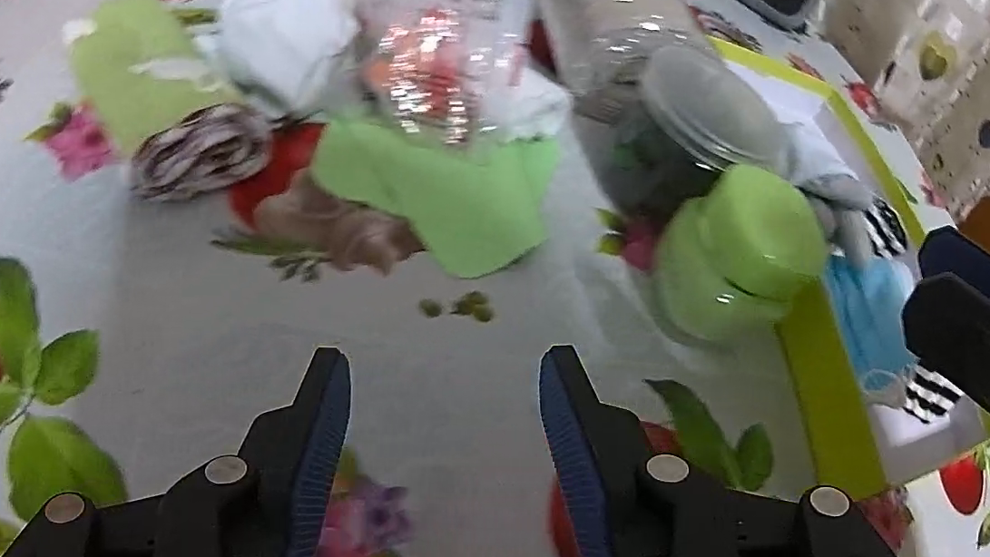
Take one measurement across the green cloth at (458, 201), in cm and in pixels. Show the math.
True size ~ 8.6 cm
Edge pixels: (321, 185), (541, 211)
Size in the image = sqrt((541 - 321)**2 + (211 - 185)**2) = 222 px
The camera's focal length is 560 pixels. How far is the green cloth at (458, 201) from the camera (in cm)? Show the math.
Distance from the camera = focal length * true size / size in the image = 560 * 8.6 / 222 = 21.7 cm
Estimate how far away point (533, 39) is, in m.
0.311
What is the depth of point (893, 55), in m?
0.510
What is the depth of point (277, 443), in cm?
8.5
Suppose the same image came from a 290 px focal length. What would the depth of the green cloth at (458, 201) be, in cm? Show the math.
Distance from the camera = focal length * true size / size in the image = 290 * 8.6 / 222 = 11.2 cm
